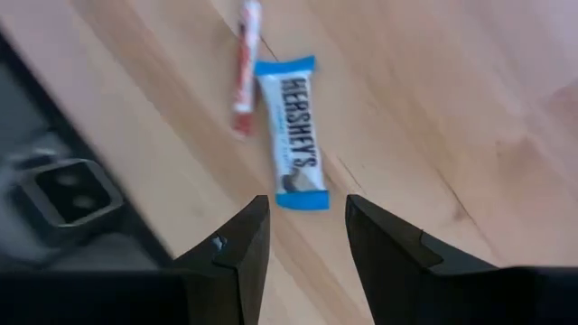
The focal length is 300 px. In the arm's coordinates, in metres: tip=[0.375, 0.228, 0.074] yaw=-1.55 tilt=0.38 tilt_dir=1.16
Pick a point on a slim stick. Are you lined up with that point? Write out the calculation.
Slim stick: at (245, 65)
Going straight down, the gripper lands at: (345, 169)
Offset right in the picture ≈ -0.057 m
Offset up in the picture ≈ 0.060 m
Picture right, in the arm's axes = (cos(yaw), sin(yaw)) = (cos(-1.55), sin(-1.55)) = (0.021, -1.000)
Picture up, in the arm's axes = (-sin(yaw), cos(yaw)) = (1.000, 0.021)
Move = offset right × picture right + offset up × picture up = -0.057 × (0.021, -1.000) + 0.060 × (1.000, 0.021) = (0.059, 0.058) m
New position = tip + move = (0.375, 0.228) + (0.059, 0.058) = (0.434, 0.286) m
Length of the move = √(0.059² + 0.058²) = 0.083 m
Lined up (within 0.02 m)? 0.083 ≥ 0.02, so no
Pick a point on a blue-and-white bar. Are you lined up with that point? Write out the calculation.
Blue-and-white bar: at (295, 146)
Going straight down, the gripper lands at: (345, 169)
Offset right in the picture ≈ -0.027 m
Offset up in the picture ≈ 0.015 m
Picture right, in the arm's axes = (cos(yaw), sin(yaw)) = (cos(-1.55), sin(-1.55)) = (0.021, -1.000)
Picture up, in the arm's axes = (-sin(yaw), cos(yaw)) = (1.000, 0.021)
Move = offset right × picture right + offset up × picture up = -0.027 × (0.021, -1.000) + 0.015 × (1.000, 0.021) = (0.014, 0.027) m
New position = tip + move = (0.375, 0.228) + (0.014, 0.027) = (0.389, 0.255) m
Length of the move = √(0.014² + 0.027²) = 0.030 m
Lined up (within 0.02 m)? 0.030 ≥ 0.02, so no
